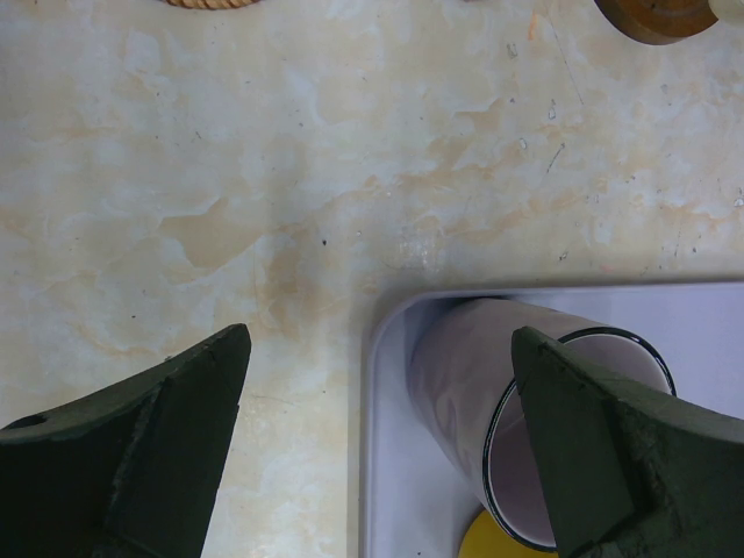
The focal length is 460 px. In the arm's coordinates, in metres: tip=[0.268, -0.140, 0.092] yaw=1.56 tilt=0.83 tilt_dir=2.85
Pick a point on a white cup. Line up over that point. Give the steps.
White cup: pixel (460, 372)
Spot straight below the gripper: (337, 306)
Gap right in the image ≈ 0.041 m
Gap up in the image ≈ -0.022 m
Image right, in the arm's axes = (cos(yaw), sin(yaw)) = (cos(1.56), sin(1.56)) = (0.011, 1.000)
Image up, in the arm's axes = (-sin(yaw), cos(yaw)) = (-1.000, 0.011)
Move = gap right × image right + gap up × image up = 0.041 × (0.011, 1.000) + (-0.022) × (-1.000, 0.011) = (0.022, 0.041) m
Goal = tip + move = (0.268, -0.140) + (0.022, 0.041) = (0.290, -0.099) m
Distance to move = √(0.022² + 0.041²) = 0.047 m
Lined up to begin with (within 0.02 m)? 0.047 ≥ 0.02, so no
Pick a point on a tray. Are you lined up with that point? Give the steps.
Tray: pixel (420, 508)
Spot straight below the gripper: (337, 306)
Gap right in the image ≈ 0.045 m
Gap up in the image ≈ -0.117 m
Image right, in the arm's axes = (cos(yaw), sin(yaw)) = (cos(1.56), sin(1.56)) = (0.011, 1.000)
Image up, in the arm's axes = (-sin(yaw), cos(yaw)) = (-1.000, 0.011)
Move = gap right × image right + gap up × image up = 0.045 × (0.011, 1.000) + (-0.117) × (-1.000, 0.011) = (0.117, 0.044) m
Goal = tip + move = (0.268, -0.140) + (0.117, 0.044) = (0.385, -0.096) m
Distance to move = √(0.117² + 0.044²) = 0.125 m
Lined up (within 0.02 m)? 0.125 ≥ 0.02, so no
